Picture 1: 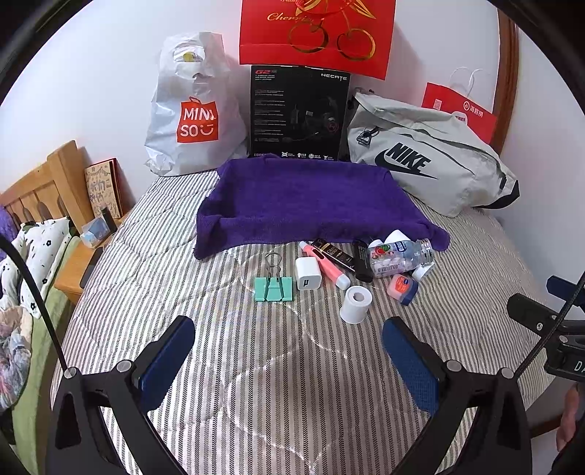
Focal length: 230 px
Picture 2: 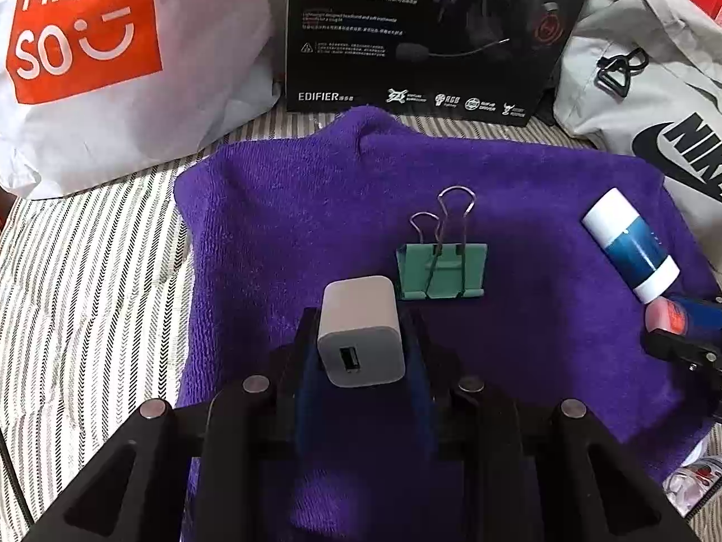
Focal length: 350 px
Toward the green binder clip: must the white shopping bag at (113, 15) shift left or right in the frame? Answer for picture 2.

right

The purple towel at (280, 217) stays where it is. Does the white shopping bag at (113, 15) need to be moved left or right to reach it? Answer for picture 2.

right

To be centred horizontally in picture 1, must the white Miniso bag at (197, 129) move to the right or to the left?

right

